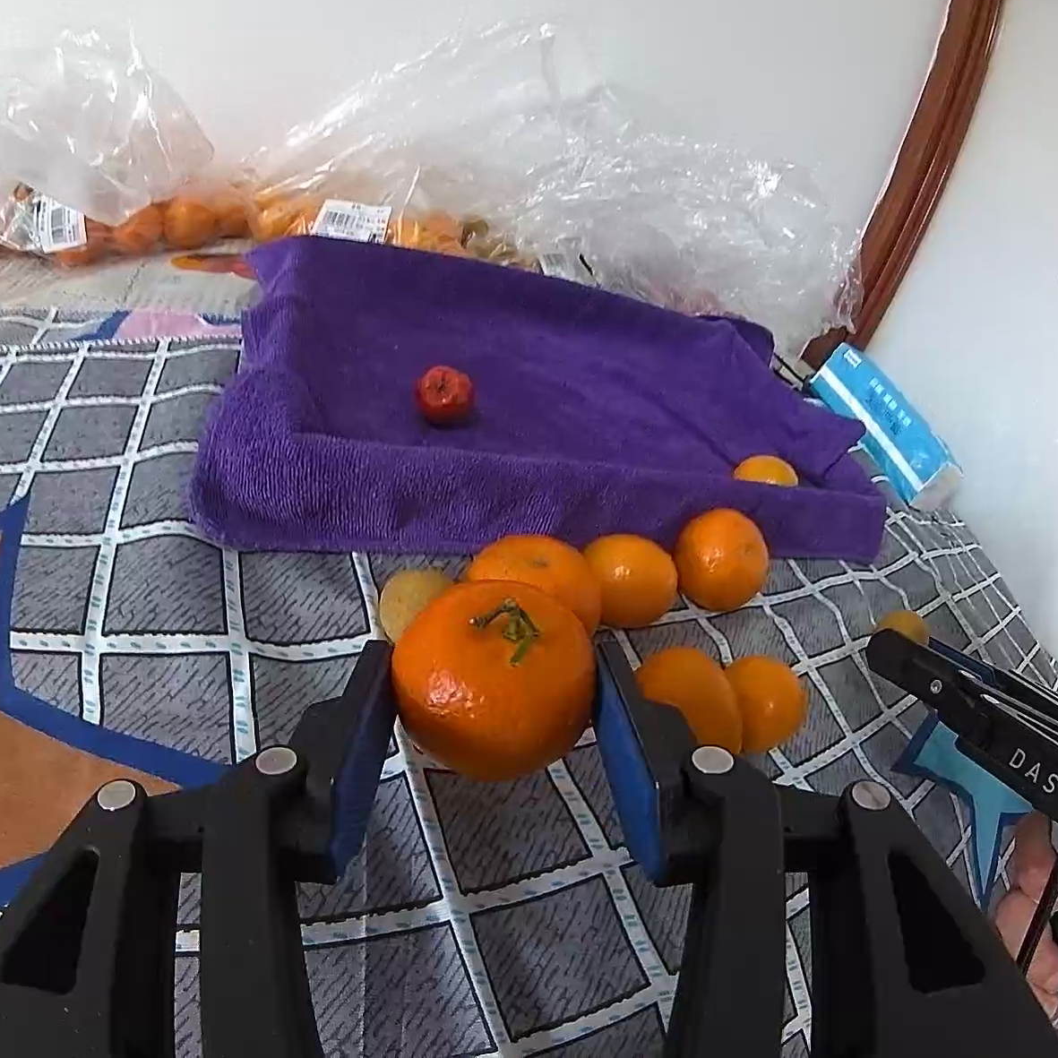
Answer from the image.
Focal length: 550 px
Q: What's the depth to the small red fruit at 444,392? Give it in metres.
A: 0.221
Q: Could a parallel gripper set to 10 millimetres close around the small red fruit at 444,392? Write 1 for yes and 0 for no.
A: 0
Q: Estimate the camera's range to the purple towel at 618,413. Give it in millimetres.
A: 293
